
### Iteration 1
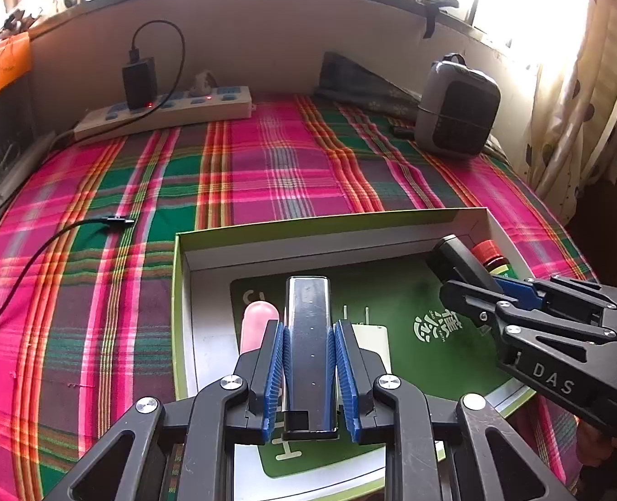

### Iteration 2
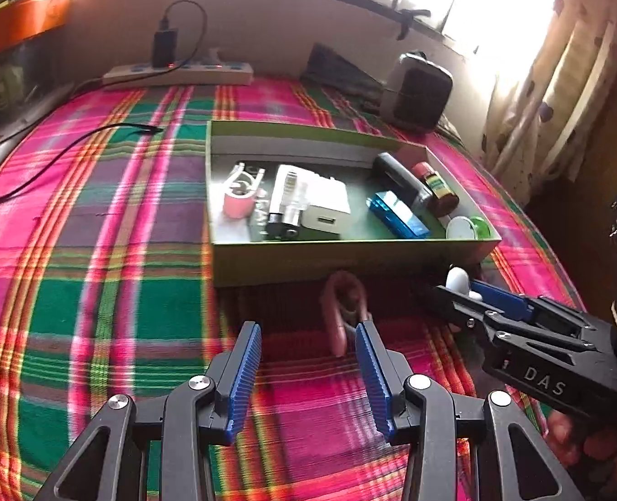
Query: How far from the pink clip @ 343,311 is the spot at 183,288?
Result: 90 millimetres
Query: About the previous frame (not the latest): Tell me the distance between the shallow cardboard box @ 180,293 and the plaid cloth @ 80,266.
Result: 108 millimetres
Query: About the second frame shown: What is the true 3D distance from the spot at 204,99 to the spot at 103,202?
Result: 226 millimetres
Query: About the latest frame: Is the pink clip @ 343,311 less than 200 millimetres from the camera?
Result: yes
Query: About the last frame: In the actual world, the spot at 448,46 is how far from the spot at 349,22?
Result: 265 millimetres
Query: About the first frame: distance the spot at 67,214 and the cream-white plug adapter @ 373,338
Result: 274 millimetres
